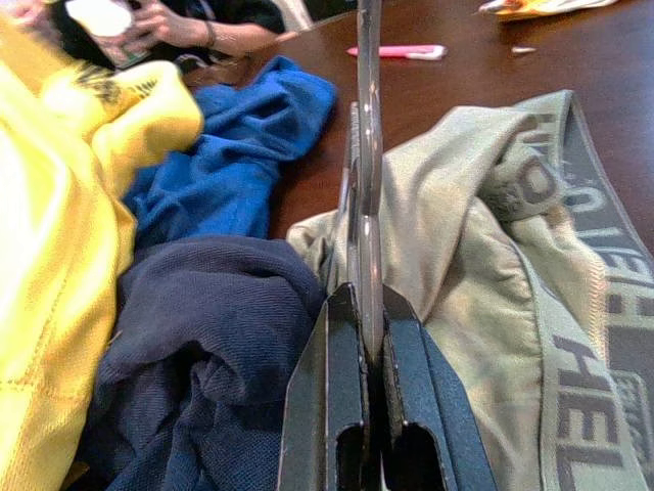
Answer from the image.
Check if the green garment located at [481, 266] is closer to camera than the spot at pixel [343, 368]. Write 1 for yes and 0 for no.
0
